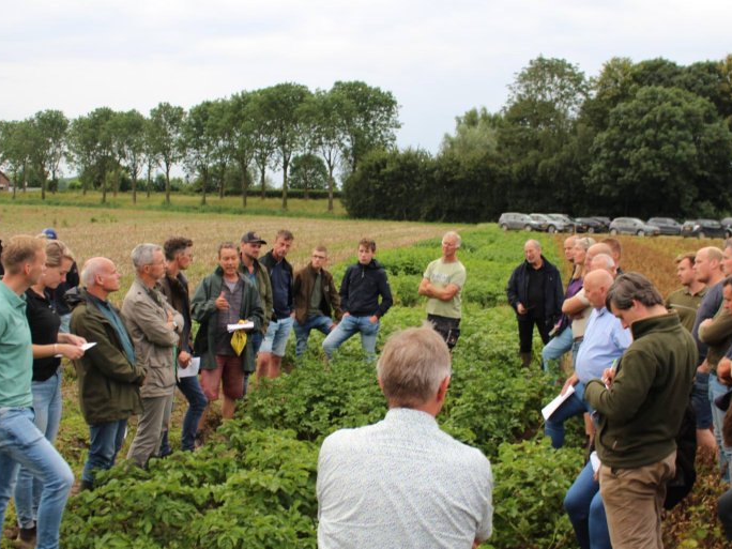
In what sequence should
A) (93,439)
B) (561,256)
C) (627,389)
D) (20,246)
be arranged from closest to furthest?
1. (627,389)
2. (20,246)
3. (93,439)
4. (561,256)

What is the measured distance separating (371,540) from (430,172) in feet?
204

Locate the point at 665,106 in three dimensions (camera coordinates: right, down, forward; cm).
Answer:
(2212, -1243, 5245)

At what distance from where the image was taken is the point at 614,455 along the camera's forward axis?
13.3 ft

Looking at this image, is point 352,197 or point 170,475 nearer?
point 170,475

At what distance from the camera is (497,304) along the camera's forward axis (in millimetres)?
15946

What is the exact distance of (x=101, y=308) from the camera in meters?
5.47

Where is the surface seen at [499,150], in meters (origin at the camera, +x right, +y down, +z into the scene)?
(12.64, -11.77, 67.64)

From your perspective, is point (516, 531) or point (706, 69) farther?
point (706, 69)

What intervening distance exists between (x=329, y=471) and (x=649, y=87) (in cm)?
6032

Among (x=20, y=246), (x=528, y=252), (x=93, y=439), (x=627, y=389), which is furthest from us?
(x=528, y=252)

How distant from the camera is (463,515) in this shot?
96.8 inches

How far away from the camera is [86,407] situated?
5.34 meters

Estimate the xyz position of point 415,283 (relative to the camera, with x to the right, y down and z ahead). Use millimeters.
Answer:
(1179, 203, 16929)

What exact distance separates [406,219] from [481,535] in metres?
62.4

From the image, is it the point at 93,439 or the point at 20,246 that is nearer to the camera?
the point at 20,246

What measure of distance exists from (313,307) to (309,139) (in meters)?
71.2

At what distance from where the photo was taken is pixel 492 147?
71574 millimetres

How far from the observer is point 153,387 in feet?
19.6

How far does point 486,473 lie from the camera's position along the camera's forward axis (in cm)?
251

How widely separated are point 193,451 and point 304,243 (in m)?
27.1

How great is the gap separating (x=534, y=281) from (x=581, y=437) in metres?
2.65

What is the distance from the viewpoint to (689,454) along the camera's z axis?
4144 millimetres
